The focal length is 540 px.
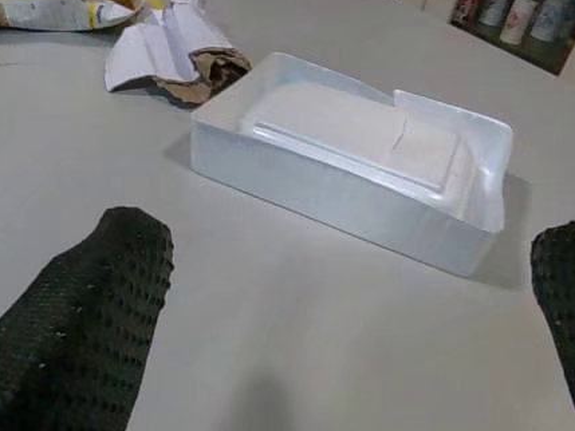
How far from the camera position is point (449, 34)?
1.814 ft

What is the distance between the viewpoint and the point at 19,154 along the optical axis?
26.1 centimetres

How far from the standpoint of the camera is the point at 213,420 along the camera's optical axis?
0.173m

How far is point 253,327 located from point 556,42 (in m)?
0.978

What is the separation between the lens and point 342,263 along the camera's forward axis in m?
0.243

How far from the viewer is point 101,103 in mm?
314

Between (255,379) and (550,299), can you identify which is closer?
(550,299)

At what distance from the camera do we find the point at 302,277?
23.0 cm

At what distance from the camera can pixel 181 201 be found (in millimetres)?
256

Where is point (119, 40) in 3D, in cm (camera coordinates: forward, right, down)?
(34.8, -10.7, -11.3)

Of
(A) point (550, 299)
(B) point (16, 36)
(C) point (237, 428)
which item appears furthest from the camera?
(B) point (16, 36)

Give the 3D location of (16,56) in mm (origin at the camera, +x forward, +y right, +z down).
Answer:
(341, -169, -99)

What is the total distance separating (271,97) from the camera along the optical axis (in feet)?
0.955

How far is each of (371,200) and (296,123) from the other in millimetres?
56

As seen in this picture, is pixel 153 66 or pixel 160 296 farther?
pixel 153 66

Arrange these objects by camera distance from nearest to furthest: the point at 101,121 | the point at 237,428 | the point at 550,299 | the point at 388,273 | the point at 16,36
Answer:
the point at 550,299 < the point at 237,428 < the point at 388,273 < the point at 101,121 < the point at 16,36

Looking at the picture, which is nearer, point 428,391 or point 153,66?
point 428,391

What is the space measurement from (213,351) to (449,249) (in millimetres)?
115

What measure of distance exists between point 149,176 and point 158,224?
0.179m

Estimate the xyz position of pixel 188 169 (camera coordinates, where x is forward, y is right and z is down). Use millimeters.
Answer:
(278, -50, -24)

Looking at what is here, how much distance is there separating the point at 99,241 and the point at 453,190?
0.649 feet

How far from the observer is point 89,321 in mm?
69

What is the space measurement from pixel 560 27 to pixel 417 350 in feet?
3.155
